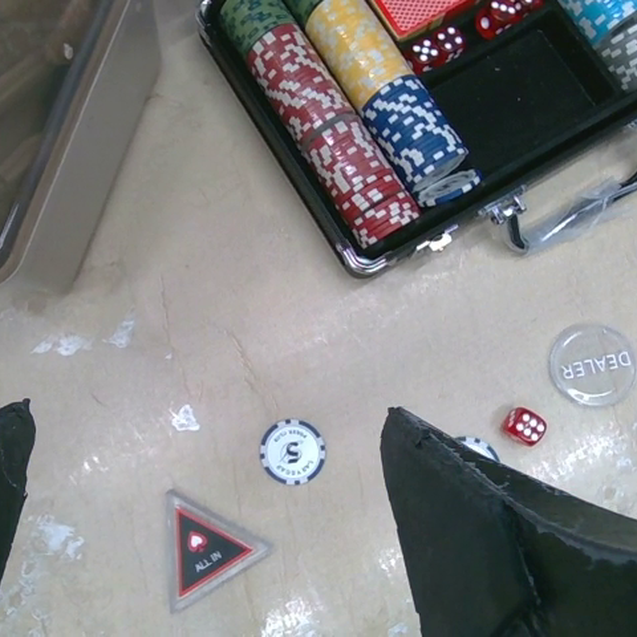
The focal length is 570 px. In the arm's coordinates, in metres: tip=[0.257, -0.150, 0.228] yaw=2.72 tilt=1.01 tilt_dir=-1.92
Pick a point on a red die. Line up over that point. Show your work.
Red die: at (524, 425)
Spot straight below the gripper: (256, 418)
Offset right in the image ≈ 0.159 m
Offset up in the image ≈ -0.002 m
Image right, in the arm's axes = (cos(yaw), sin(yaw)) = (cos(2.72), sin(2.72)) = (-0.912, 0.409)
Image up, in the arm's axes = (-sin(yaw), cos(yaw)) = (-0.409, -0.912)
Move = offset right * image right + offset up * image up = 0.159 * (-0.912, 0.409) + (-0.002) * (-0.409, -0.912) = (-0.144, 0.067) m
Goal = tip + move = (0.257, -0.150) + (-0.144, 0.067) = (0.113, -0.083) m
Distance to move = sqrt((-0.144)^2 + 0.067^2) = 0.159 m
Lined up before moving (within 0.02 m)? 0.159 >= 0.02, so no
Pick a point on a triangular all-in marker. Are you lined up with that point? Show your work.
Triangular all-in marker: at (215, 550)
Spot straight below the gripper: (256, 418)
Offset right in the image ≈ -0.024 m
Offset up in the image ≈ -0.078 m
Image right, in the arm's axes = (cos(yaw), sin(yaw)) = (cos(2.72), sin(2.72)) = (-0.912, 0.409)
Image up, in the arm's axes = (-sin(yaw), cos(yaw)) = (-0.409, -0.912)
Move = offset right * image right + offset up * image up = -0.024 * (-0.912, 0.409) + (-0.078) * (-0.409, -0.912) = (0.054, 0.061) m
Goal = tip + move = (0.257, -0.150) + (0.054, 0.061) = (0.311, -0.089) m
Distance to move = sqrt(0.054^2 + 0.061^2) = 0.081 m
Lined up (within 0.02 m)? 0.081 >= 0.02, so no
